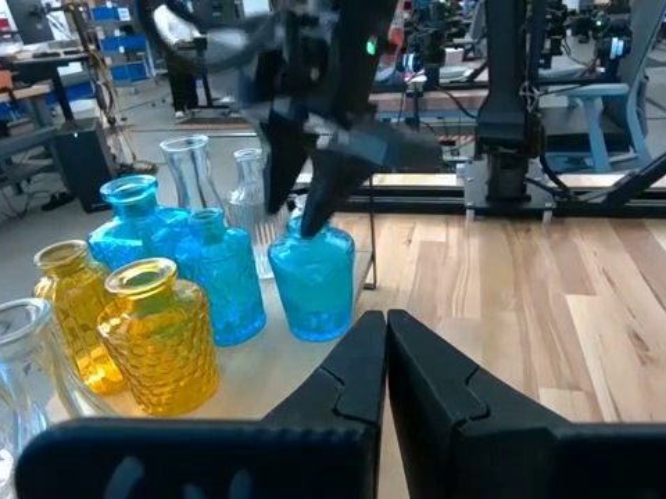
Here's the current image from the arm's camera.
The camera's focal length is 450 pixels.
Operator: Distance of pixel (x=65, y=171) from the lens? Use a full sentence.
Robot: The range from the camera to pixel (x=65, y=171) is 326.7 centimeters.
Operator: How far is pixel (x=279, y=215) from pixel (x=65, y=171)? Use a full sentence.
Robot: In the real scene, pixel (x=279, y=215) and pixel (x=65, y=171) are separated by 339.5 centimeters, point to point.
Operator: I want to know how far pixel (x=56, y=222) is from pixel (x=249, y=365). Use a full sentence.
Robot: The distance of pixel (x=56, y=222) from pixel (x=249, y=365) is about 335.4 centimeters.
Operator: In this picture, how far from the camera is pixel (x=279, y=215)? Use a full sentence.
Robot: The photo places pixel (x=279, y=215) at a depth of 47.1 centimeters.
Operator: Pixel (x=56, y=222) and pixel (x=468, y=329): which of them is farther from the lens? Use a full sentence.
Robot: Ranking pixel (x=56, y=222) and pixel (x=468, y=329) by depth, the farther comes out as pixel (x=56, y=222).
